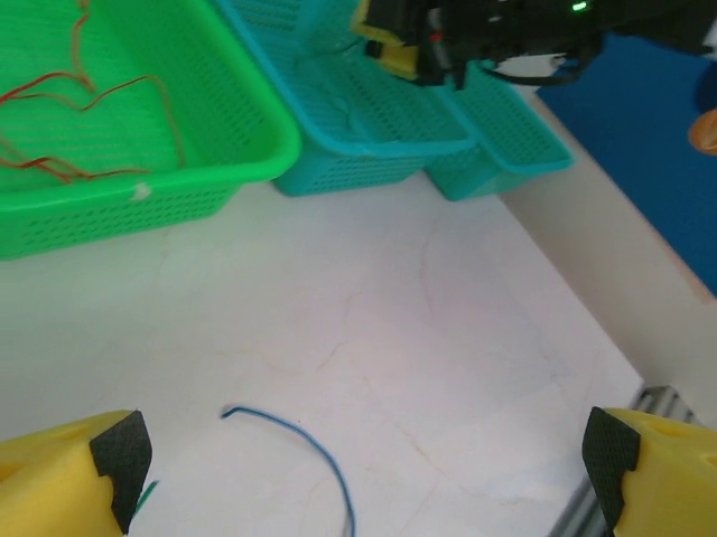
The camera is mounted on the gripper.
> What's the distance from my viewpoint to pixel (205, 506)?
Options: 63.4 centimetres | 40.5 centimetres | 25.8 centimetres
25.8 centimetres
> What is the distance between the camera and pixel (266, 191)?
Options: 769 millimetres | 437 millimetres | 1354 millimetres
437 millimetres
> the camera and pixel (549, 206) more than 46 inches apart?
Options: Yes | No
No
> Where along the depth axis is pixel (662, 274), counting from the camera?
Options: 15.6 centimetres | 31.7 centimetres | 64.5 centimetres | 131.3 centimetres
64.5 centimetres
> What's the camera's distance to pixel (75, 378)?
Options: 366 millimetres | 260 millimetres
260 millimetres
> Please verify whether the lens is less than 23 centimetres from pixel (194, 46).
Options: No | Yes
No
